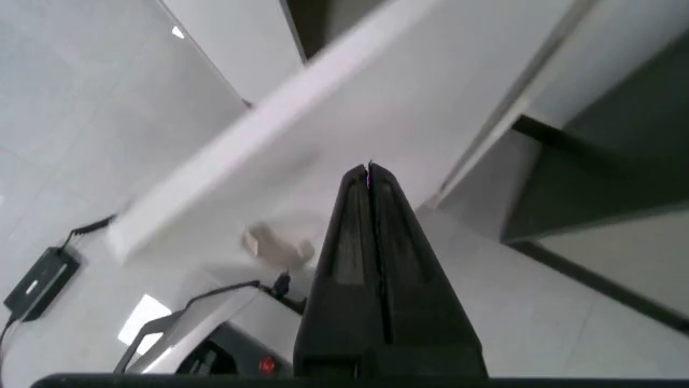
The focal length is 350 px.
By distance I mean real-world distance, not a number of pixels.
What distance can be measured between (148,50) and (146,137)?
0.955 ft

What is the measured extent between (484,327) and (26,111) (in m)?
1.545

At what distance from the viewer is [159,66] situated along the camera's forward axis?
3.625ft

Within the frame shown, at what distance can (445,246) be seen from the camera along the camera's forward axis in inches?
35.45

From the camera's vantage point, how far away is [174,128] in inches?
42.02

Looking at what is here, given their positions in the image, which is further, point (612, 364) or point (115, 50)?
point (115, 50)

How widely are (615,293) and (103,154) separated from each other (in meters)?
1.474

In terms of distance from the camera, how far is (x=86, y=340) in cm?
101.1

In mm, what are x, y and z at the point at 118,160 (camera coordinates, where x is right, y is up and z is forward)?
(-692, 97, 1081)

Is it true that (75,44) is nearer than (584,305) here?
No

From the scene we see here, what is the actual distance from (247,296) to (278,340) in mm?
113

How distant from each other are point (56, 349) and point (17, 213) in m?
0.444

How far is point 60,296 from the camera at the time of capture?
40.99 inches

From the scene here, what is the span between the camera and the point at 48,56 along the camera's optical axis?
116.9 cm

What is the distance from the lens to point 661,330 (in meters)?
0.823

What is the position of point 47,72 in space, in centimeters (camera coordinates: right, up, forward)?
(-98.1, 39.5, 116.1)

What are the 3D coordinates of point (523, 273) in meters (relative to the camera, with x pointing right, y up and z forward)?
(0.454, -0.205, 0.873)

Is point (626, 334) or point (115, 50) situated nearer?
point (626, 334)

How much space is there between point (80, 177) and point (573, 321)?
1.445 metres

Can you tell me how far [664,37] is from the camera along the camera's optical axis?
0.562m

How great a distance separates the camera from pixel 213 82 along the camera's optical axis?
1069 millimetres
